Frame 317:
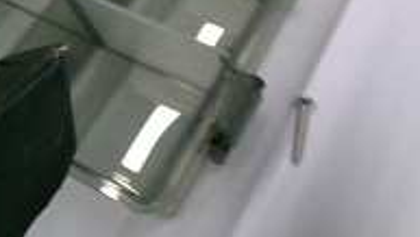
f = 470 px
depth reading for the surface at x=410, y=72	17.6 centimetres.
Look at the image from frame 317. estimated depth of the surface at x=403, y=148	16.6 centimetres.
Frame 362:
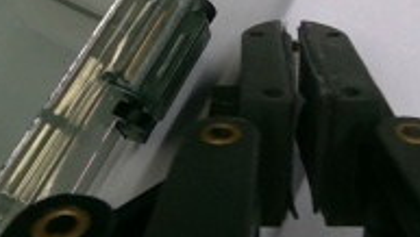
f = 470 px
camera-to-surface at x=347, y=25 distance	11.5 centimetres.
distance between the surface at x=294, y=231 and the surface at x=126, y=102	4.6 centimetres.
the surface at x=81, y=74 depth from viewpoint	7.2 centimetres.
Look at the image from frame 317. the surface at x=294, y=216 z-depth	16.3 centimetres.
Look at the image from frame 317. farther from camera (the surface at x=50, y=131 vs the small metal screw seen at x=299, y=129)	The small metal screw seen at x=299, y=129.
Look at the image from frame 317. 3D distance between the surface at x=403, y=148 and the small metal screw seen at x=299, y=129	3.8 centimetres.
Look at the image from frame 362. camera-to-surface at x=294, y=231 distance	10.3 centimetres.
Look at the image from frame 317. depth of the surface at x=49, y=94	8.8 centimetres.
